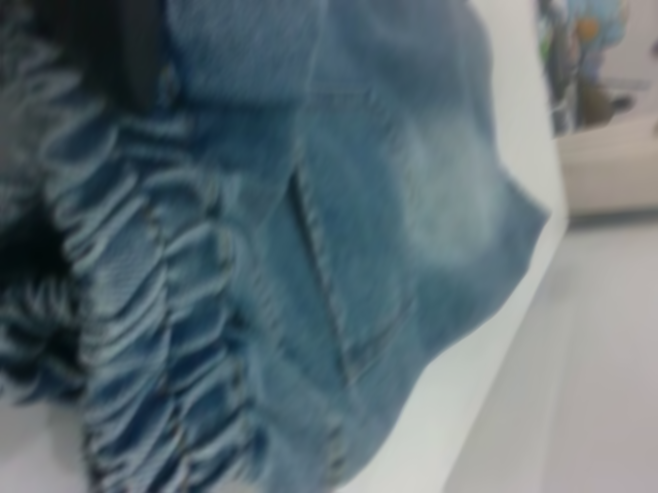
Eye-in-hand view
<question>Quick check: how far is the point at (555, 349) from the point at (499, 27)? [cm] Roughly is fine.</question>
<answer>37</answer>
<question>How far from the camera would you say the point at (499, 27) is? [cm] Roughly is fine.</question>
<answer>73</answer>
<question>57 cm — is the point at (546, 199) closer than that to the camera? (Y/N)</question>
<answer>N</answer>
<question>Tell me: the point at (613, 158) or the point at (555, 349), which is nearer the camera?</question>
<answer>point at (555, 349)</answer>
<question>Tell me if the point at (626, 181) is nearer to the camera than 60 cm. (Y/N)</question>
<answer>N</answer>
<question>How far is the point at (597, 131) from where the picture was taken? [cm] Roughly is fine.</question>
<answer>106</answer>
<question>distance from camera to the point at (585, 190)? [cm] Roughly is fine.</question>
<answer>105</answer>
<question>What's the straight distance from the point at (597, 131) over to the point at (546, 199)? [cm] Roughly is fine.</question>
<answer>23</answer>
